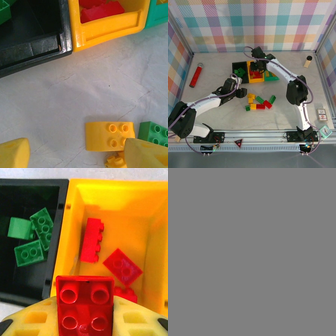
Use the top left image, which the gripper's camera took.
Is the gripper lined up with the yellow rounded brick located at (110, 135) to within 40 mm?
No.
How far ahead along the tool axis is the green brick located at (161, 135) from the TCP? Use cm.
Moving straight along its axis, the tool tip reaches the level of the green brick located at (161, 135) after 6.9 cm.
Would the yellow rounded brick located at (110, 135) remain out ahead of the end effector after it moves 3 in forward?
No.
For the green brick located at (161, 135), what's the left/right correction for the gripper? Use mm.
Relative to the jaws, the side-to-side position of the green brick located at (161, 135) is 104 mm right.
